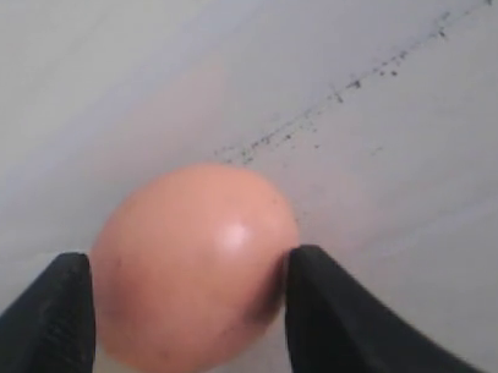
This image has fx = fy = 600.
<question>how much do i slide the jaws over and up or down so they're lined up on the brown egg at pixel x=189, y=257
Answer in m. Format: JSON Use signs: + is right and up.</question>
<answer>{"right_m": 0.000, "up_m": 0.008}</answer>
